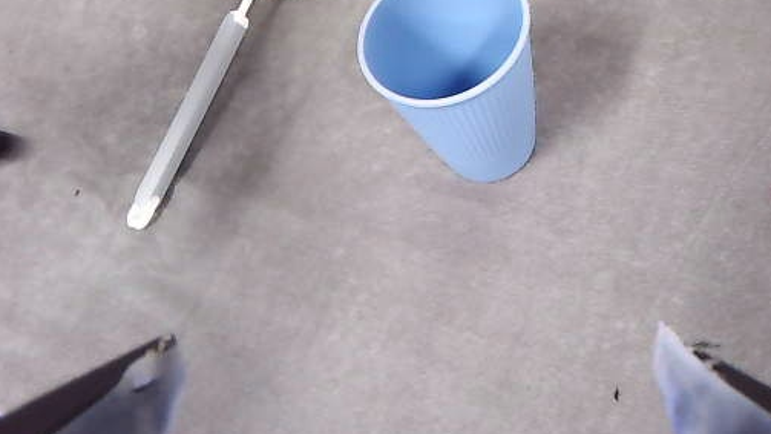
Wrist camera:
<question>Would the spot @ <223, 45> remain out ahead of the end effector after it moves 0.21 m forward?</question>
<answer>Yep.</answer>
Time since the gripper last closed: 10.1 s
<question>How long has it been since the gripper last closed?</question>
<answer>10.1 s</answer>
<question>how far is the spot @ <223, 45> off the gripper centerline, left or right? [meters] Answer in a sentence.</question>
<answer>Measured left/right from the fingertips, the spot @ <223, 45> sits 0.140 m to the left.</answer>
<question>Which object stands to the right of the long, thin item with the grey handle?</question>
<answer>A cup stands to the right of the grey-handled item.</answer>
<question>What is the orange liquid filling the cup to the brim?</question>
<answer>There's none; the cup looks empty.</answer>
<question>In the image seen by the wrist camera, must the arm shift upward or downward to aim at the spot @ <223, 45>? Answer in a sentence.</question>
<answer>Pointing the TCP at the spot @ <223, 45> means moving it in the image up.</answer>
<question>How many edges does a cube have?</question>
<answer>12 edges</answer>
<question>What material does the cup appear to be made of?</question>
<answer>The cup seems to be made of plastic.</answer>
